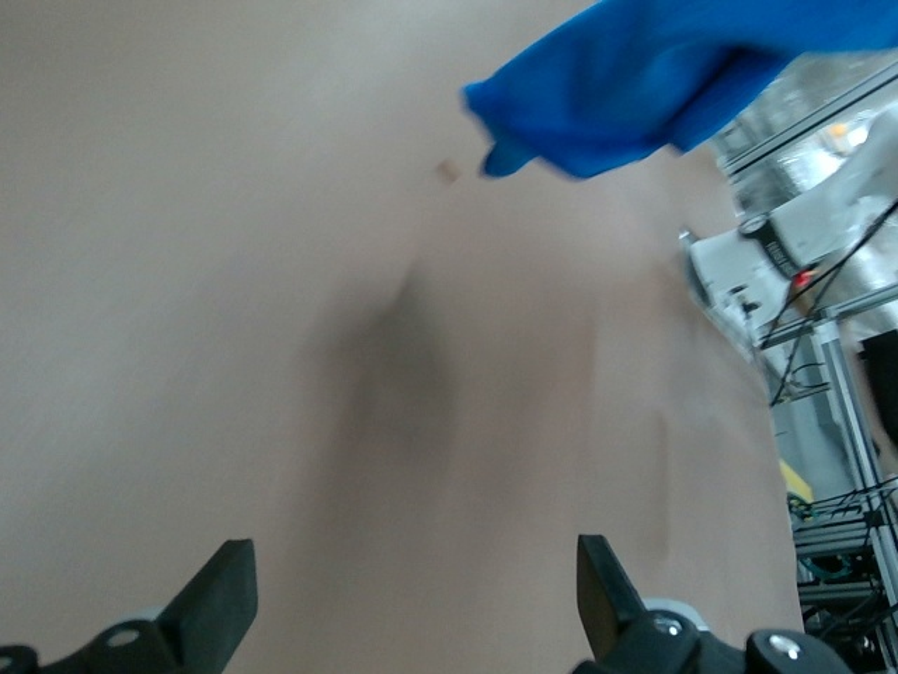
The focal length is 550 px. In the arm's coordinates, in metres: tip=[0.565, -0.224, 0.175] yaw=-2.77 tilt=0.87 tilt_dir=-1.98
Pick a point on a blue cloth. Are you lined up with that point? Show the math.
Blue cloth: pixel (637, 76)
Where the gripper would land if lowered vertically: (216, 588)
Offset right in the picture ≈ 0.097 m
Offset up in the picture ≈ 0.239 m
Picture right, in the arm's axes = (cos(yaw), sin(yaw)) = (cos(-2.77), sin(-2.77)) = (-0.932, -0.363)
Picture up, in the arm's axes = (-sin(yaw), cos(yaw)) = (0.363, -0.932)
Move = offset right * picture right + offset up * picture up = 0.097 * (-0.932, -0.363) + 0.239 * (0.363, -0.932) = (-0.004, -0.258) m
Target = tip + move = (0.565, -0.224) + (-0.004, -0.258) = (0.561, -0.482) m
Length of the move = sqrt((-0.004)^2 + (-0.258)^2) = 0.258 m
Lined up (within 0.02 m)? 0.258 >= 0.02, so no
